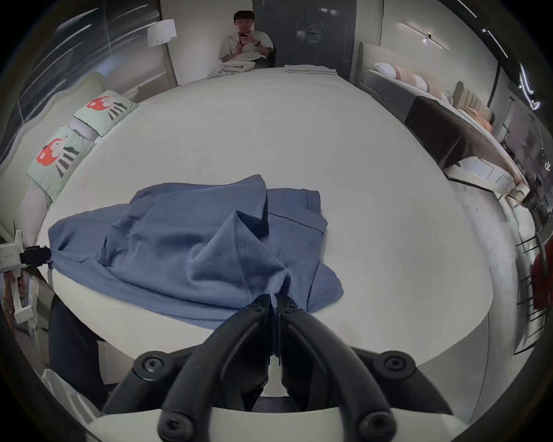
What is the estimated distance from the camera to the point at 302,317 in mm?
77

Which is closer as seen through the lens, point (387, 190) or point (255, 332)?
point (255, 332)

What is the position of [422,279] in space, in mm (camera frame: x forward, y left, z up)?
(138, -169, -68)

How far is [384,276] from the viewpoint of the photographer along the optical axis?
14.7 cm

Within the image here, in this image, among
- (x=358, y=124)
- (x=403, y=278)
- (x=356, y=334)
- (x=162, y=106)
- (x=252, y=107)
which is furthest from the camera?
(x=162, y=106)

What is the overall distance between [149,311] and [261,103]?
0.491 m

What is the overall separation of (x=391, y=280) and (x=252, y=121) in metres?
0.366

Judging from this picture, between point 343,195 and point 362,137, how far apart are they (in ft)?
0.569

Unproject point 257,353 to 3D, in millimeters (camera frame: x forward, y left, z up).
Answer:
(70, 10, -70)

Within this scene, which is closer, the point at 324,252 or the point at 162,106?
the point at 324,252

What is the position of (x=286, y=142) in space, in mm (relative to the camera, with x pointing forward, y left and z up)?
(263, -16, 133)

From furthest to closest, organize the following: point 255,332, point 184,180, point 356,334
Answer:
point 184,180 → point 356,334 → point 255,332

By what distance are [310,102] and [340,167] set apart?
11.14 inches

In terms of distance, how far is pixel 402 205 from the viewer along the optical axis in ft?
0.626

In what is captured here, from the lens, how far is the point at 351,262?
15.7 cm

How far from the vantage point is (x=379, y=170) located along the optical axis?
0.739 feet

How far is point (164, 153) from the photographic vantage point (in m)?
0.280

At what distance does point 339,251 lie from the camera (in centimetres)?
16.4

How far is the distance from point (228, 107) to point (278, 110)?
5.85 inches

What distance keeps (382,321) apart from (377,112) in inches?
20.64

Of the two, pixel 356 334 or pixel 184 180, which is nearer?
pixel 356 334

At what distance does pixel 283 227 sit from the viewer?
0.166 m

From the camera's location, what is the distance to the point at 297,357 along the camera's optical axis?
6.4 cm
